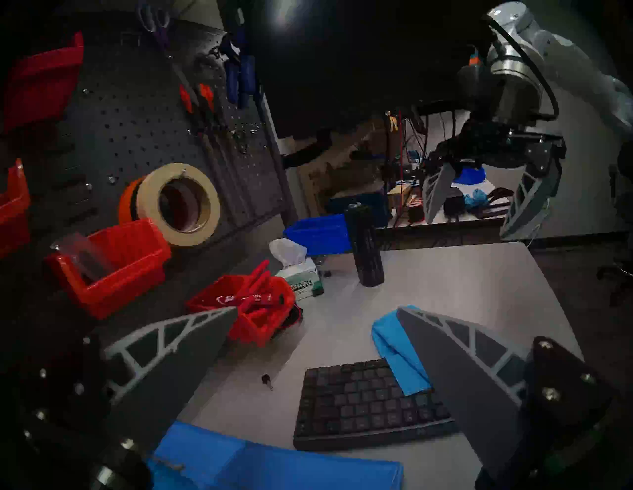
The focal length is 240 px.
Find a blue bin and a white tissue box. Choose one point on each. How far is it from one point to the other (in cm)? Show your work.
Blue bin: at (322, 235), depth ≈ 62.2 cm
White tissue box: at (302, 276), depth ≈ 60.6 cm
Difference in the image plane ≈ 11.6 cm
Depth difference = 62.2 − 60.6 = 1.6 cm
Total distance = √(difference in the image plane² + depth difference²) = √(11.6² + 1.6²) = 11.7 cm
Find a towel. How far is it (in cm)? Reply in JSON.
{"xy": [392, 342], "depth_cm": 38.0}
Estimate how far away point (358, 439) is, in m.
0.26
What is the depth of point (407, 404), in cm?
27.4
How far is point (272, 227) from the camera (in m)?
0.70
